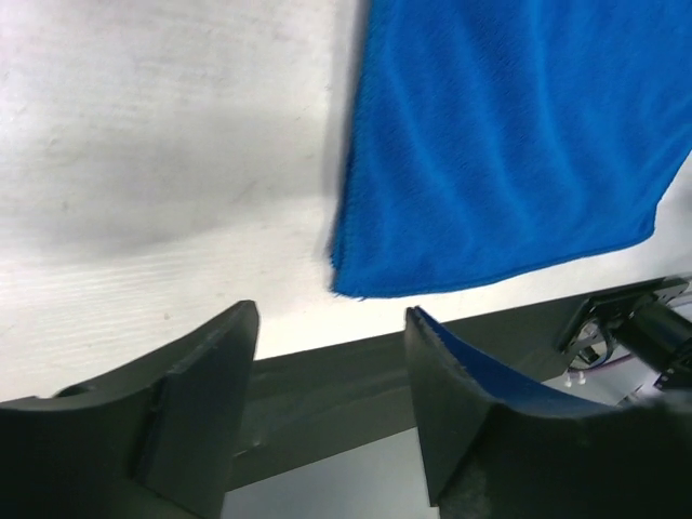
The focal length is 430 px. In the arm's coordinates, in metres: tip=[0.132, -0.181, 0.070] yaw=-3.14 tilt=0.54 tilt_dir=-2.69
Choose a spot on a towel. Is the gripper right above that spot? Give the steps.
Towel: pixel (522, 132)
Spot straight below the gripper: (271, 229)
Error right in the image: about 0.136 m
Error up in the image: about 0.026 m
Image right, in the arm's axes = (cos(yaw), sin(yaw)) = (cos(-3.14), sin(-3.14)) = (-1.000, -0.002)
Image up, in the arm's axes = (-sin(yaw), cos(yaw)) = (0.002, -1.000)
Move = error right * image right + error up * image up = 0.136 * (-1.000, -0.002) + 0.026 * (0.002, -1.000) = (-0.136, -0.026) m
New position = tip + move = (0.132, -0.181) + (-0.136, -0.026) = (-0.004, -0.207) m
Distance to move = sqrt((-0.136)^2 + (-0.026)^2) = 0.138 m
Lined up (within 0.02 m)? 0.138 >= 0.02, so no
